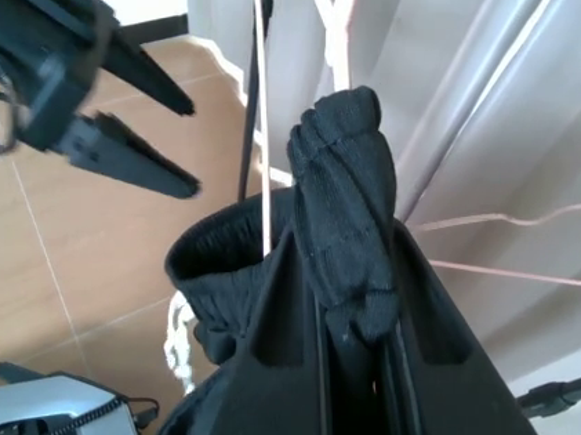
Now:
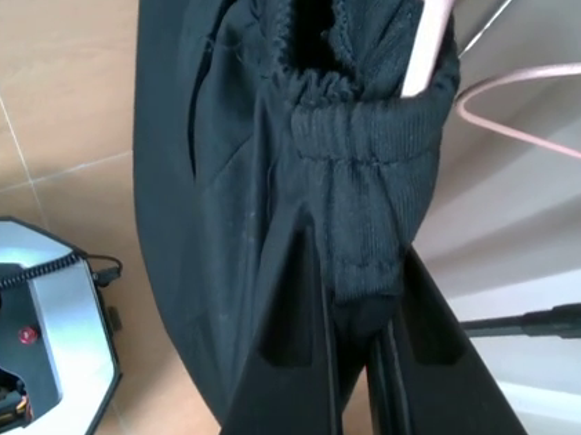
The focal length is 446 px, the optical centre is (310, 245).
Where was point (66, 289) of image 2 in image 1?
[110, 434]
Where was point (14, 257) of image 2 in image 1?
[64, 408]
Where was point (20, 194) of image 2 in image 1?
[66, 350]
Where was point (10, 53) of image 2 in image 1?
[60, 231]
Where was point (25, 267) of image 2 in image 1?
[74, 416]
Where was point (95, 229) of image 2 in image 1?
[133, 375]
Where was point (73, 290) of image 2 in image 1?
[116, 434]
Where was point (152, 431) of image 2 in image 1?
out of view
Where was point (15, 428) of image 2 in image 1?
out of view
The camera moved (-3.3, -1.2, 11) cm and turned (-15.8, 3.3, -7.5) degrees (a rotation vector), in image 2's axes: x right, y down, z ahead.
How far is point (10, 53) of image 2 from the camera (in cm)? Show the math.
In image 1: (60, 231)
Lens distortion: too large to triangulate
Depth ≈ 118.6 cm
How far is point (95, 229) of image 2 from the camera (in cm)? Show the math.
In image 1: (133, 375)
Lens distortion: small
With the camera's turn undone = (133, 375) rotated by (15.8, -3.3, 7.5) degrees = (102, 225)
Disparity in x = 102 - 95 = 7 px, too small to triangulate
Depth ≈ 118.9 cm
